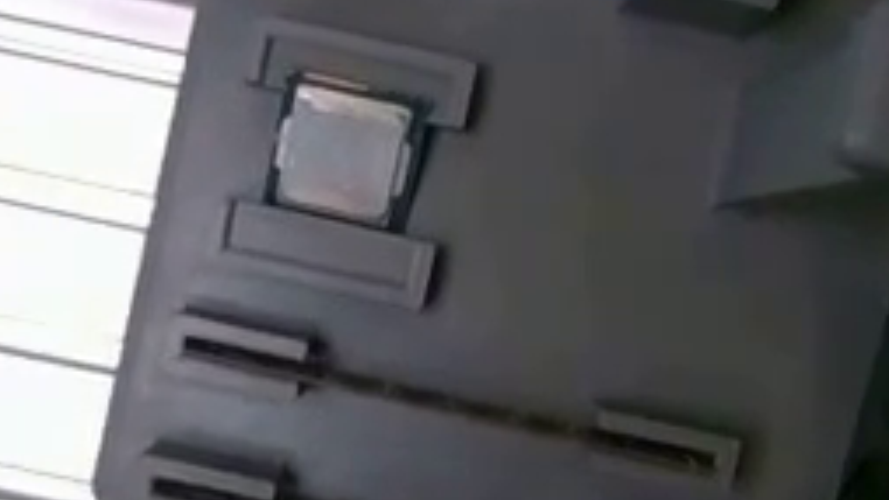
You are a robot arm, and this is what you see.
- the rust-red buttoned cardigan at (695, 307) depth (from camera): not in view
